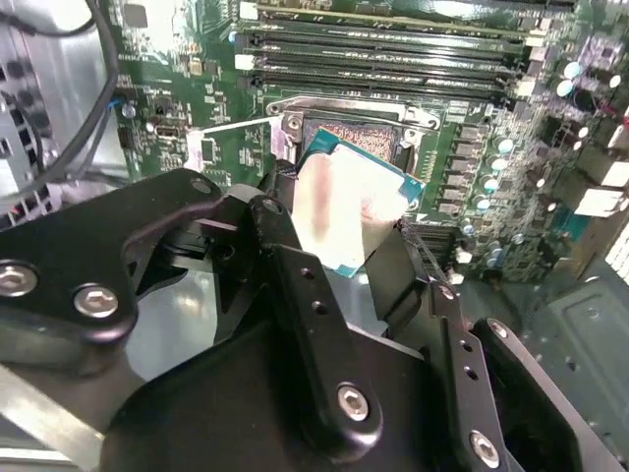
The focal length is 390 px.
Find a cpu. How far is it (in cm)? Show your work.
Position in the image: (349, 202)
Edge pixels: (295, 180), (384, 230)
Size in pixels = √((384 - 295)² + (230 - 180)²) = 102 px
Actual size ≈ 3.9 cm
Depth = focal length · actual size / size in pixels = 390 · 3.9 / 102 = 14.9 cm
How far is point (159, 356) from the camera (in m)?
0.227
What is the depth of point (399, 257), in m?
0.138
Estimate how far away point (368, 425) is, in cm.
5.9
